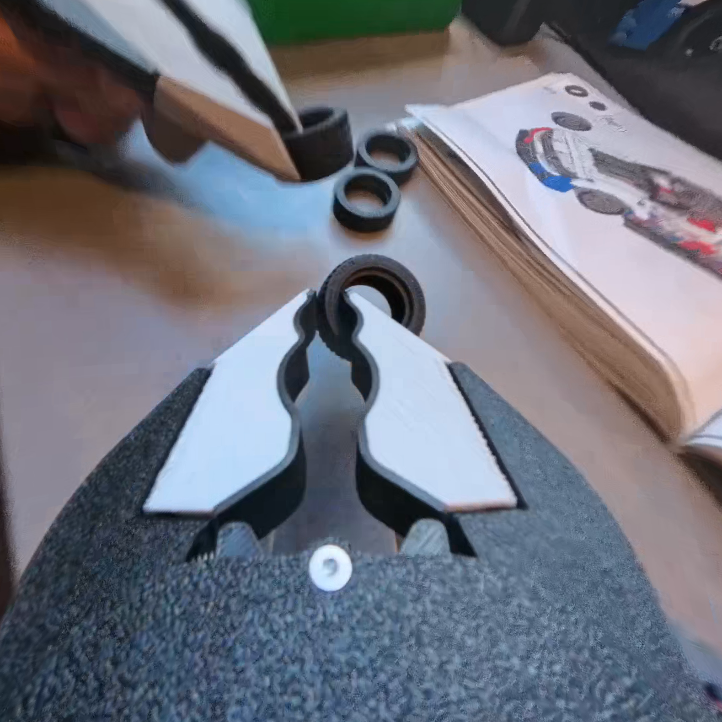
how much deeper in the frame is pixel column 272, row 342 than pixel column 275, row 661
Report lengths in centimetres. 5.8 centimetres farther.
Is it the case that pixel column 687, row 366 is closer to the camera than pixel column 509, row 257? yes
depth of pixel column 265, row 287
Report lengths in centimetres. I'd say 20.6 centimetres.
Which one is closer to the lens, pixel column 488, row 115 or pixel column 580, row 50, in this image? Pixel column 488, row 115 is in front.
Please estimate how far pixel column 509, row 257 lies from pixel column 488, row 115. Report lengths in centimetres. Around 12.8 centimetres.
